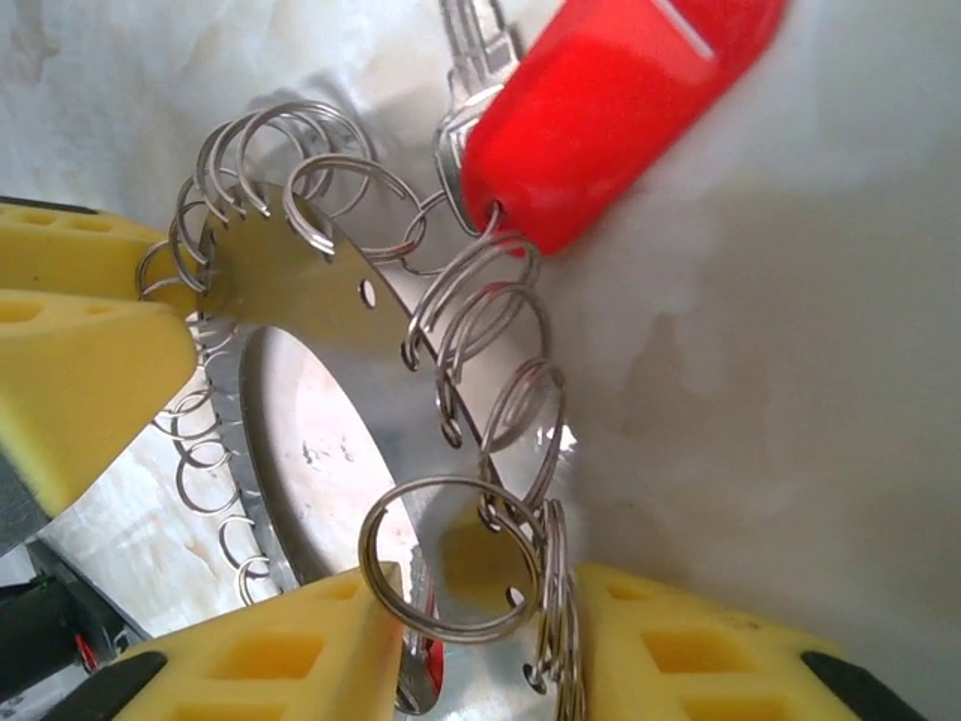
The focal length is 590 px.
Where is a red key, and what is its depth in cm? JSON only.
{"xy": [619, 75], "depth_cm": 6.5}
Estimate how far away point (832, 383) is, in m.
0.067
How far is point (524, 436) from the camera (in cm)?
9.9
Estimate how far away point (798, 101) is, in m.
0.062
